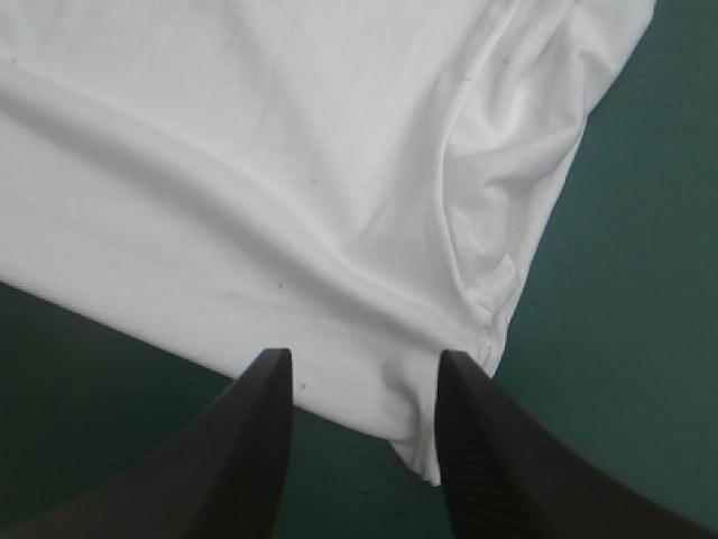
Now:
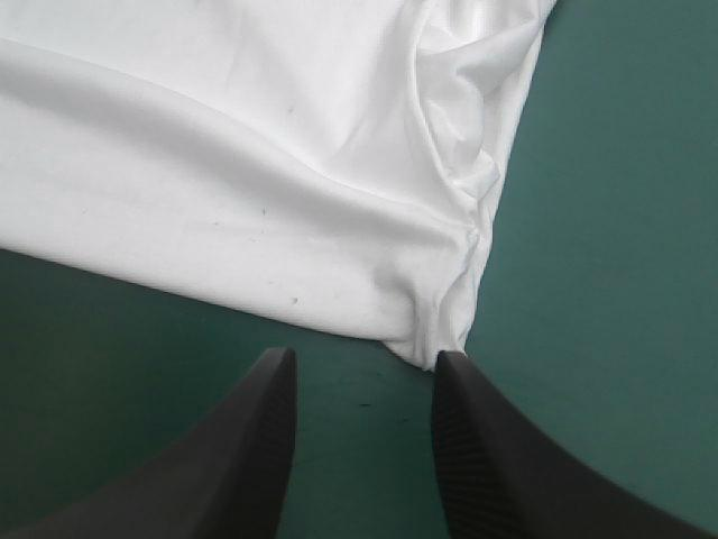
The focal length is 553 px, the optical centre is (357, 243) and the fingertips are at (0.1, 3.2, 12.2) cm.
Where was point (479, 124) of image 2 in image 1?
[503, 236]
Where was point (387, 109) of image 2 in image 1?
[411, 204]
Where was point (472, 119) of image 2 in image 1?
[496, 232]
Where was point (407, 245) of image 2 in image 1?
[417, 349]
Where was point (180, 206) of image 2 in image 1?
[199, 269]
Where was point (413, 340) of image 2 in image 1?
[414, 445]
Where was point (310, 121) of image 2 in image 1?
[332, 197]
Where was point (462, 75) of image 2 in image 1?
[490, 186]
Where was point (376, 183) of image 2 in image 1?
[393, 278]
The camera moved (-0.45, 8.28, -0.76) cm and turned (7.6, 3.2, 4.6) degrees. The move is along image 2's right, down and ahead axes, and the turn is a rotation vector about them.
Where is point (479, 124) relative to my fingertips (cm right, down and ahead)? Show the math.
Match in image 1: (503, 236)
Lens distortion: small
Corrected for the turn = (503, 236) rotated by (-7.6, -3.2, -4.6) degrees = (473, 299)
Shift in y = 299 - 124 = 175 px
Pixels from centre = 299 - 243 = 56 px
Depth = (focal length · move down - pixels from centre · move ahead) / shift = (553 · 8.28 - 56 · (-0.76)) / 175 = (4578.84 - (-42.56)) / 175 = 4621.4 / 175 = 26.4 cm
Right of the camera = (x - centre x) · depth / focal length = (479 - 357) · 26.4 / 553 = 5.8 cm
Down from the camera = (y - centre y) · depth / focal length = (124 - 243) · 26.4 / 553 = -5.7 cm
From the fingertips = (right, down, depth) - fingertips = (5.8, -5.7, 26.4) - (0.1, 3.2, 12.2) = (5.7, -8.9, 14.2) cm
If I closed now, would that point be between the fingertips? no
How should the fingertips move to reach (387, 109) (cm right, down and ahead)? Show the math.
Match in image 1: (411, 204)
Lens distortion: small
Corrected for the turn = (411, 204) rotated by (-7.6, -3.2, -4.6) degrees = (380, 274)
Shift in y = 274 - 109 = 165 px
Pixels from centre = 274 - 243 = 31 px
Depth = (focal length · move down - pixels from centre · move ahead) / shift = (553 · 8.28 - 31 · (-0.76)) / 165 = (4578.84 - (-23.56)) / 165 = 4602.4 / 165 = 27.9 cm
Right of the camera = (x - centre x) · depth / focal length = (387 - 357) · 27.9 / 553 = 1.5 cm
Down from the camera = (y - centre y) · depth / focal length = (109 - 243) · 27.9 / 553 = -6.8 cm
From the fingertips = (right, down, depth) - fingertips = (1.5, -6.8, 27.9) - (0.1, 3.2, 12.2) = (1.4, -10.0, 15.7) cm
If I closed now, would that point be between the fingertips? no
